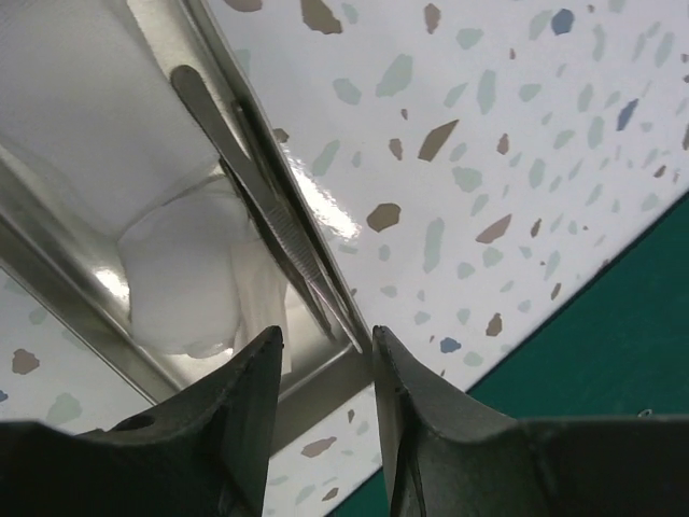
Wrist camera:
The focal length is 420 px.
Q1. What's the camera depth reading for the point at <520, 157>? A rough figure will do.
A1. 23 cm

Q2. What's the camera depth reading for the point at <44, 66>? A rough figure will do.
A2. 12 cm

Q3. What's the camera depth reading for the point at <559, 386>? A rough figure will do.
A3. 36 cm

